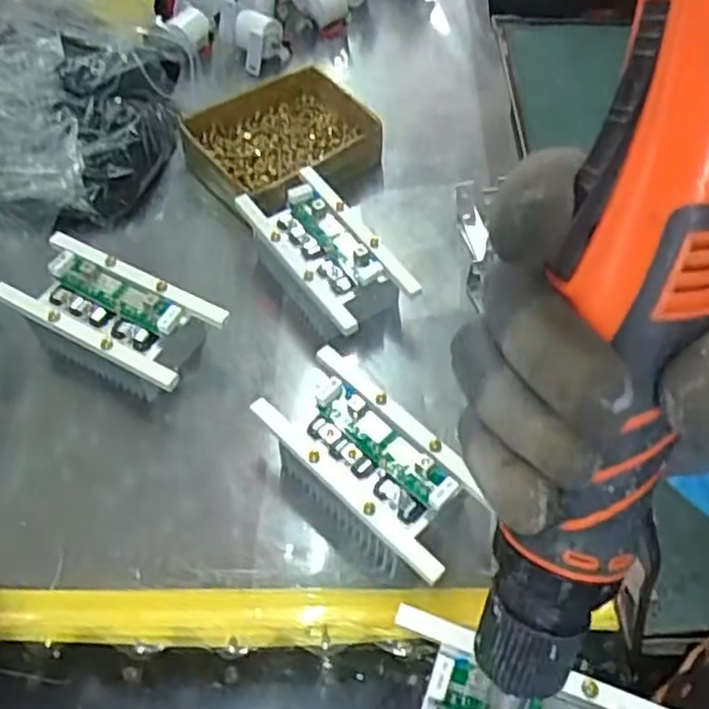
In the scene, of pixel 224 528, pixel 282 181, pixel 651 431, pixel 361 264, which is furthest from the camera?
pixel 282 181

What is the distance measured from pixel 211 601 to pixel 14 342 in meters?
0.311

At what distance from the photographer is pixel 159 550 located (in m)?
0.530

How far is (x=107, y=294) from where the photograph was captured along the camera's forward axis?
1.949 ft

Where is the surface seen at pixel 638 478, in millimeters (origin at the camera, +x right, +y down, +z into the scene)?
(76, 33, 196)

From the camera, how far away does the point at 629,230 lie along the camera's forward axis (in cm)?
17.4

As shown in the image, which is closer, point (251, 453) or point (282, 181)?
point (251, 453)

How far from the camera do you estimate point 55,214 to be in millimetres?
681

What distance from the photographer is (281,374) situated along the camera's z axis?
2.051 ft

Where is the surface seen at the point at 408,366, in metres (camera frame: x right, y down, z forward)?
(0.047, 0.010, 0.637)

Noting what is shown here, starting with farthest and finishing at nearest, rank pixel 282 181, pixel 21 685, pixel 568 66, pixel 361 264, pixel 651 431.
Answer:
pixel 568 66
pixel 282 181
pixel 361 264
pixel 21 685
pixel 651 431

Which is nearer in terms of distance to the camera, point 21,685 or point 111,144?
point 21,685

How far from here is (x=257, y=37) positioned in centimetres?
81.1

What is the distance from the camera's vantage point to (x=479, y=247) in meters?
0.743

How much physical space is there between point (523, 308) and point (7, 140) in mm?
632

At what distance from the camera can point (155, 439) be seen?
0.581 meters

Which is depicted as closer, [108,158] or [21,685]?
[21,685]

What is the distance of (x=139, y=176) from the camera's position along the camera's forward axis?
70.5 centimetres

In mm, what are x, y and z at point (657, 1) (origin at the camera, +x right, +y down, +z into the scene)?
(69, -80, 162)

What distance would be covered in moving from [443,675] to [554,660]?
0.220m

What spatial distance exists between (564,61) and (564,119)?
0.301 feet

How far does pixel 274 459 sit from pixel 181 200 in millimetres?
329

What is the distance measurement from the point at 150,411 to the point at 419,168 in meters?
0.382
